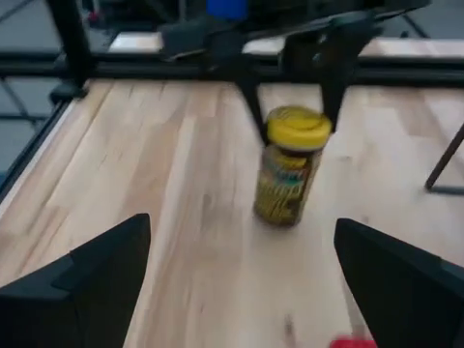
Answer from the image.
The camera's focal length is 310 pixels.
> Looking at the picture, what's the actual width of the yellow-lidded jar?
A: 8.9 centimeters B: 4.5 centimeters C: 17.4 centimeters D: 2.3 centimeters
B: 4.5 centimeters
